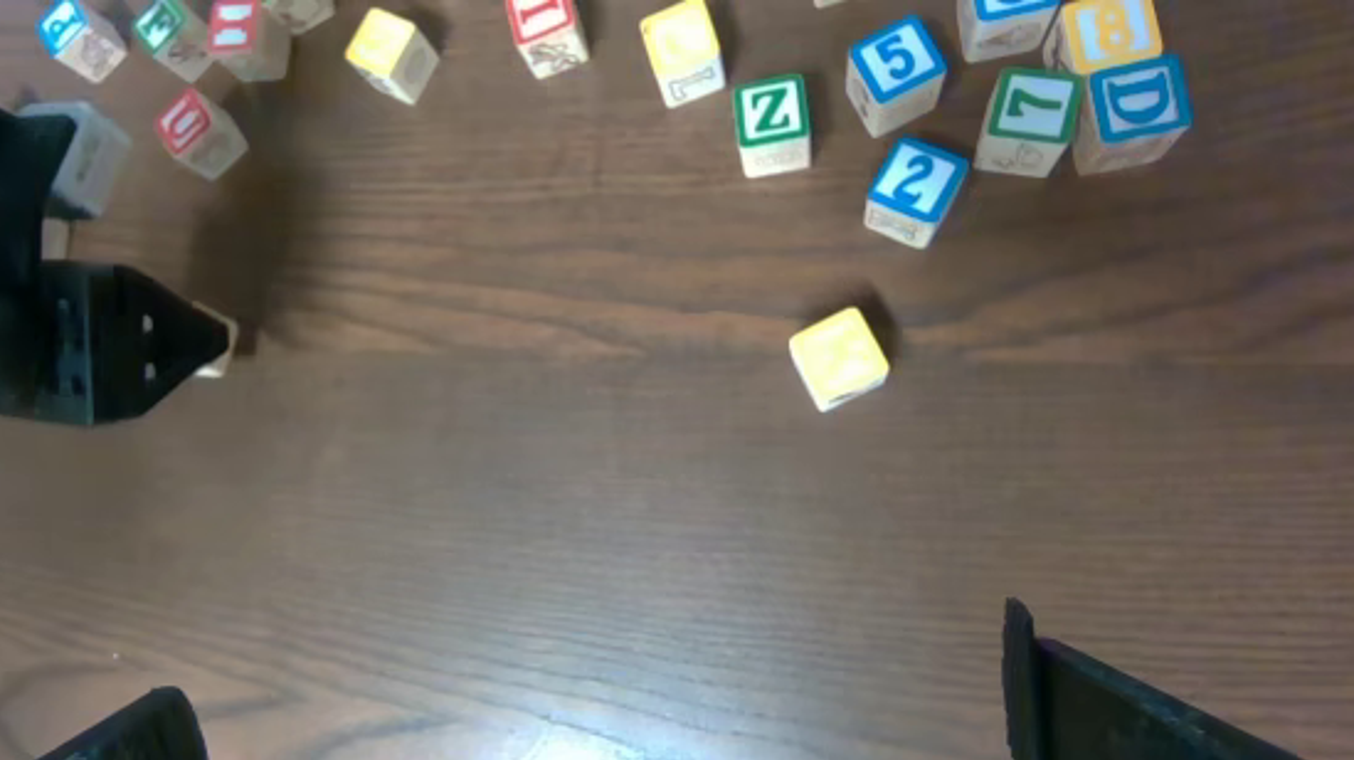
[request] If the red-lettered block at (205, 144) were pushed straight away from the plain yellow cube at (842, 361), which way would it move from the camera's view, right or left?
[reply] left
[request] Suppose the red-lettered block at (205, 144) gets carried past the plain yellow cube at (842, 361) to its far side. Would it go right or left across the image?
[reply] right
[request] In OpenGL-style texture coordinates with v = 0 at the bottom of the image, which has the greater v, the red-lettered block at (205, 144) or the plain yellow cube at (842, 361)?
[reply] the red-lettered block
[request] After applying np.flipud to the image, which would appear lower, the red-lettered block at (205, 144) or the plain yellow cube at (842, 361)?
[reply] the red-lettered block
